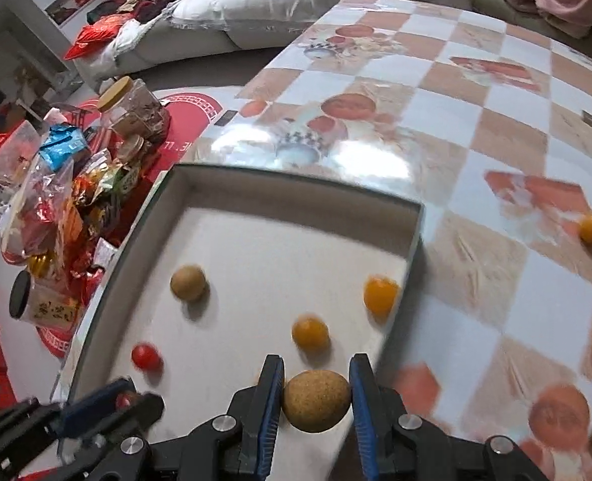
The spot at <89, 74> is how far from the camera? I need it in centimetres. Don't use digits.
one hundred ninety-one centimetres

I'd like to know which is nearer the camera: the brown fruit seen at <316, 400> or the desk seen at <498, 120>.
the brown fruit

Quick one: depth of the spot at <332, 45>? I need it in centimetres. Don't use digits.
thirty-four centimetres

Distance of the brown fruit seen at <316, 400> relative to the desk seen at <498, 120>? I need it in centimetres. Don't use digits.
twenty-seven centimetres

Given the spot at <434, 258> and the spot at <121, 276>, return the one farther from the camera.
the spot at <121, 276>

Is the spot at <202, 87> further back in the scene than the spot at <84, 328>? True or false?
true

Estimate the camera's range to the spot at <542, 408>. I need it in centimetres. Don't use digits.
twelve centimetres

